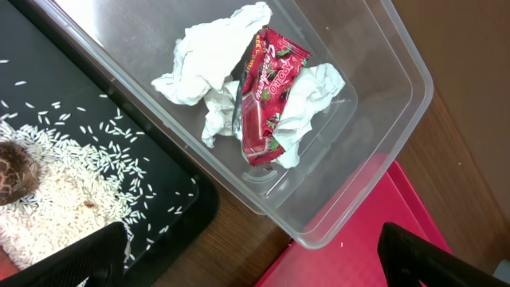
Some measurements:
The gripper's remaining advance to be level with the black tray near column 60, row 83 is 14 cm.
Lining my fingers up with the red wrapper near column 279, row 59 takes a sideways move of 2 cm right.
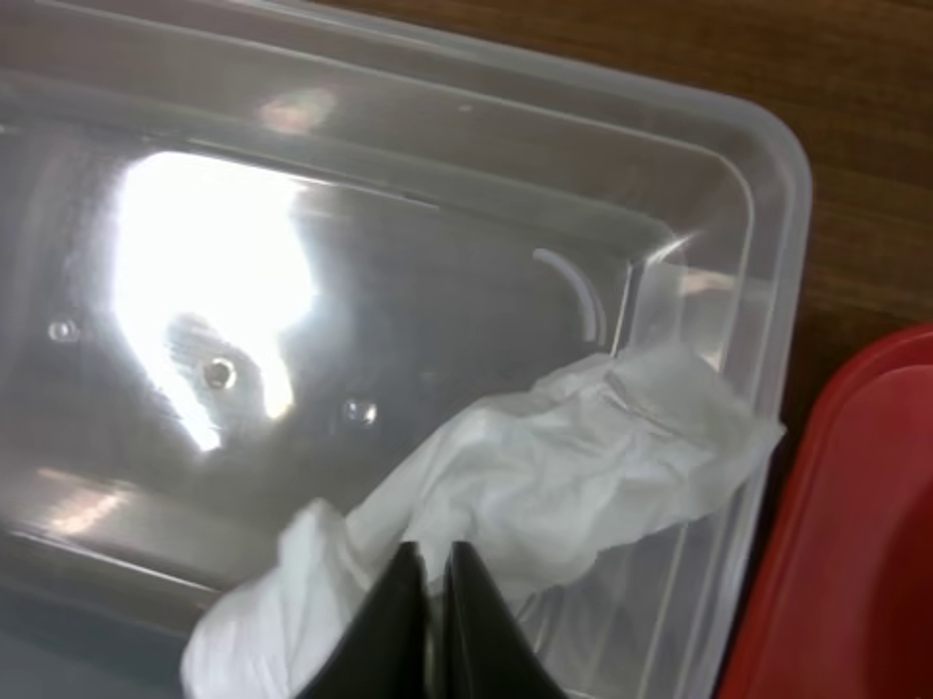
The gripper's remaining advance to be level with the red tray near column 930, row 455 is 11 cm.
Lining my fingers up with the red tray takes a sideways move of 17 cm right.
